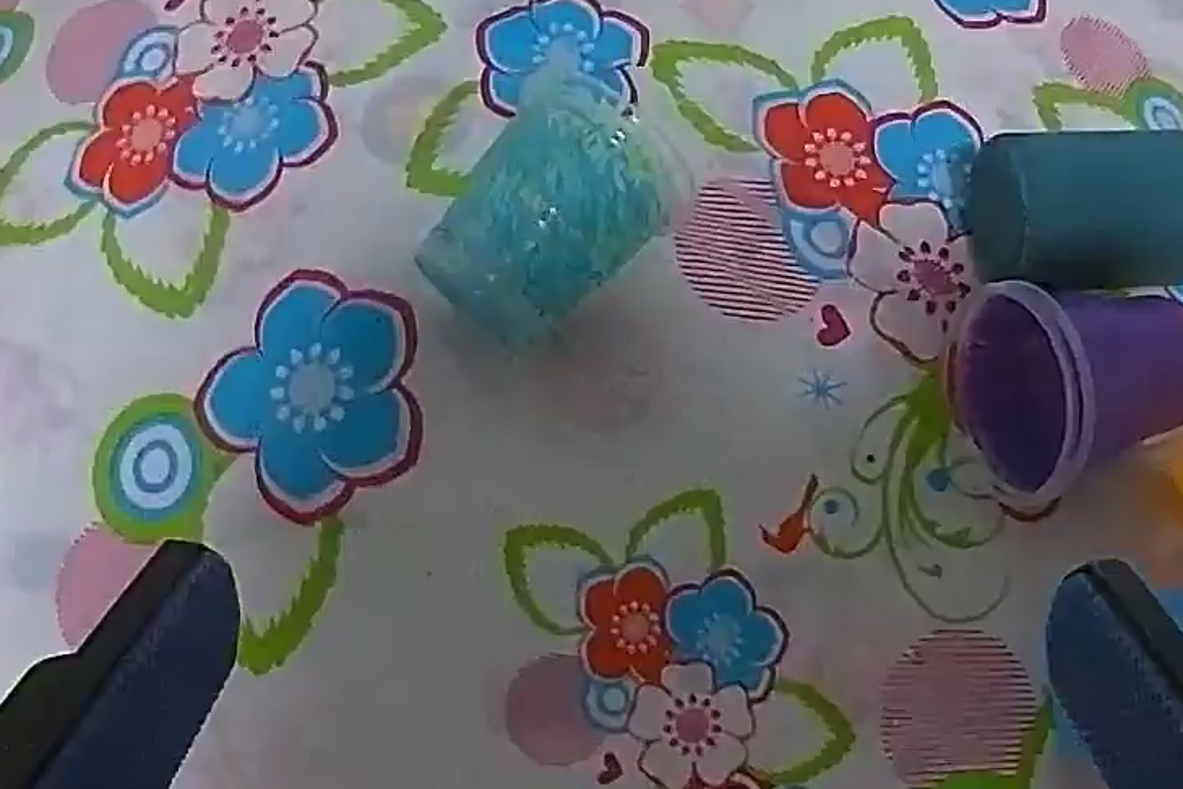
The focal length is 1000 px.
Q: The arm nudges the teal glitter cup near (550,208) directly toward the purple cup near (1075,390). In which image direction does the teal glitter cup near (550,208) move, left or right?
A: Right
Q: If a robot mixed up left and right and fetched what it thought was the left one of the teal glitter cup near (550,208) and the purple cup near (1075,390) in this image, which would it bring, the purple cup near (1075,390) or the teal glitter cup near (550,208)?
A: The purple cup
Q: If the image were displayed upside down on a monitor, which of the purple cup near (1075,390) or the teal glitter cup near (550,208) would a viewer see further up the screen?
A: The purple cup
